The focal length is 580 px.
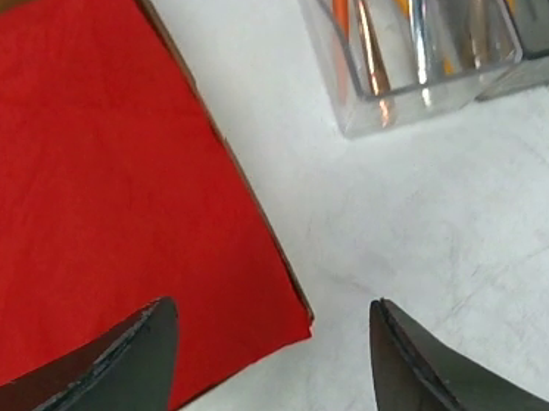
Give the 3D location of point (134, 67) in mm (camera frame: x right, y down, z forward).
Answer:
(-65, -64, 275)

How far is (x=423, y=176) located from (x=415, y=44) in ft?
0.233

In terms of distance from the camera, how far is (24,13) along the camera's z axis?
284mm

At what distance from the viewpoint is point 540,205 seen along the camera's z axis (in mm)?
321

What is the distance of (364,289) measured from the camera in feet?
1.007

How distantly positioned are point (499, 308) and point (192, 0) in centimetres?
24.2

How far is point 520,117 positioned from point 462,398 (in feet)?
0.940

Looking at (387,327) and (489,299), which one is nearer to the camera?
(387,327)

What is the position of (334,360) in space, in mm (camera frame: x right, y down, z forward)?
(32, 81, 299)

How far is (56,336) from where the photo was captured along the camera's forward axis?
25.0 cm

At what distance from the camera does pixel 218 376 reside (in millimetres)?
231

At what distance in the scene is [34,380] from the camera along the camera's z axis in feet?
0.297

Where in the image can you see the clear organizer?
[415,90]

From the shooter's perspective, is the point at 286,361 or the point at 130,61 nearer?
the point at 130,61

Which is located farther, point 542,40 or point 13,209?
point 542,40

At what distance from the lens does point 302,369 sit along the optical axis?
297 millimetres

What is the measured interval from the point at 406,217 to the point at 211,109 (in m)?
0.123

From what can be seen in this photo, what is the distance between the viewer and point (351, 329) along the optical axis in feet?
0.992
